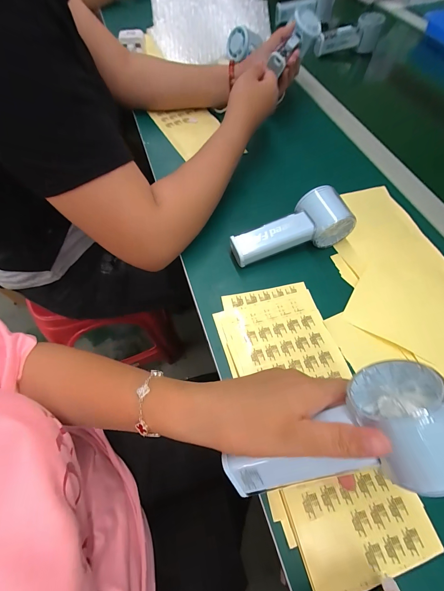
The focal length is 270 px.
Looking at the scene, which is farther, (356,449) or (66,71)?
(66,71)

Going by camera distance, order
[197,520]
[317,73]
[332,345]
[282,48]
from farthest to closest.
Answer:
[317,73] > [282,48] > [197,520] > [332,345]

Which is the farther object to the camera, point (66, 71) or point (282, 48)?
point (282, 48)

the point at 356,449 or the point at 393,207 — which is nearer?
the point at 356,449

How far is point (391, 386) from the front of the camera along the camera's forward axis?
174 mm

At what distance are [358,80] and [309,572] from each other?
0.984 metres

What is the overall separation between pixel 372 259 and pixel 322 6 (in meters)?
0.767

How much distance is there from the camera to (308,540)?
0.732 ft

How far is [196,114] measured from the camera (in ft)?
1.718

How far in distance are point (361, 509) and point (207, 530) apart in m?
0.252

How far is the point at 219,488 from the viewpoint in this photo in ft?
1.391

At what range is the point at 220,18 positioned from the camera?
57.7 centimetres

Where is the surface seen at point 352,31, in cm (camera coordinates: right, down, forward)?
(29.0, -58.9, 60.8)

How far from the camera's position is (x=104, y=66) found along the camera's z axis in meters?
0.583

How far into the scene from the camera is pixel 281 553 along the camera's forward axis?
0.727 ft

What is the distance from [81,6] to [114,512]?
2.438ft

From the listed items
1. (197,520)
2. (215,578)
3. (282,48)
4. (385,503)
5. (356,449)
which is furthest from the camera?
(282,48)

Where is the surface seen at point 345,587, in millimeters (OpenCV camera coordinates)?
(94, 222, 211)

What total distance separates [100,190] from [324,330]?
0.276 metres

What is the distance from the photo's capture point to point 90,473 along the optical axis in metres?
0.294

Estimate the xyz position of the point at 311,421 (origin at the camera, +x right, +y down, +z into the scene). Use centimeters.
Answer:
(5.6, 7.9, 17.3)

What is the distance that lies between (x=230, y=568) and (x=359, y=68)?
103.1 cm

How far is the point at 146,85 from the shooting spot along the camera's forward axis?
605 millimetres
